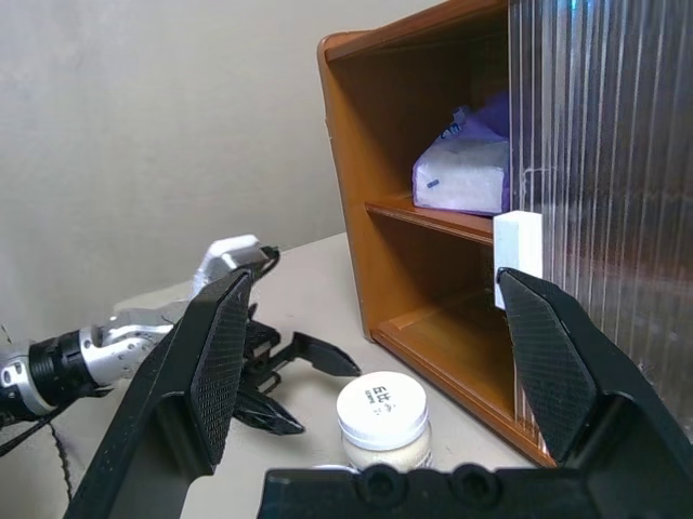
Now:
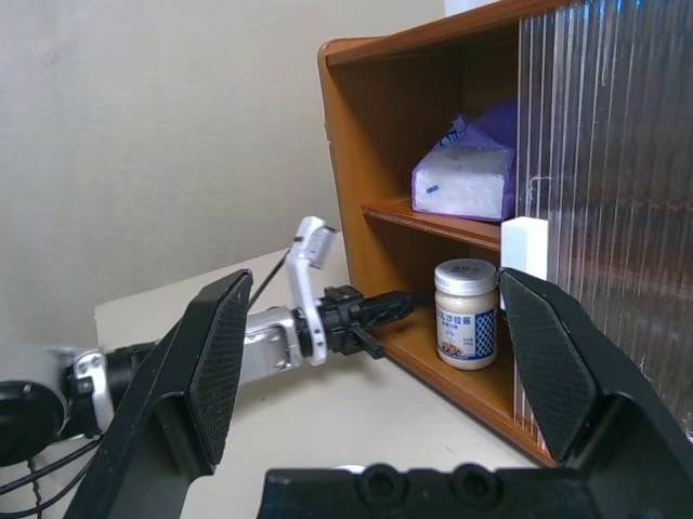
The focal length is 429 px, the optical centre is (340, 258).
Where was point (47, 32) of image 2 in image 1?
[70, 38]
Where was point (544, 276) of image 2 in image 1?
[540, 273]
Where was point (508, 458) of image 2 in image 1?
[507, 459]
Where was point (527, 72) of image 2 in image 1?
[518, 61]
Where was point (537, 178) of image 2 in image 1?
[530, 171]
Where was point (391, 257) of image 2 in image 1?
[397, 254]
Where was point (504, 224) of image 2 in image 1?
[496, 218]
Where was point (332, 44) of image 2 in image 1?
[331, 39]
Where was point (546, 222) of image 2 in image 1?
[540, 215]
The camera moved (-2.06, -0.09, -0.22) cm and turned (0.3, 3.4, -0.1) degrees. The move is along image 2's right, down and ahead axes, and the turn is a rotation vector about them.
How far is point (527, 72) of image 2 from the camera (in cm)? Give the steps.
Same point in image 1: (518, 61)
Lens distortion: small
Without the rotation = (518, 61) rotated by (-0.3, -3.4, 0.1) degrees = (489, 68)
Parallax in x = 489 − 527 = -38 px
Pixels from centre = 489 − 340 = 149 px
Depth = (focal length × move right − pixels from centre × move ahead) ÷ parallax = (429 × (-2.06) − 149 × (-0.22)) ÷ (-38) = (-883.74 − (-32.78)) ÷ (-38) = -850.96 ÷ (-38) = 22.4 cm
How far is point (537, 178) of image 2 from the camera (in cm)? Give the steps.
Same point in image 1: (530, 171)
Lens distortion: small
Without the rotation = (530, 171) rotated by (-0.3, -3.4, 0.1) degrees = (500, 176)
Parallax in x = 500 − 537 = -37 px
Pixels from centre = 500 − 340 = 160 px
Depth = (focal length × move right − pixels from centre × move ahead) ÷ parallax = (429 × (-2.06) − 160 × (-0.22)) ÷ (-37) = (-883.74 − (-35.2)) ÷ (-37) = -848.54 ÷ (-37) = 22.9 cm
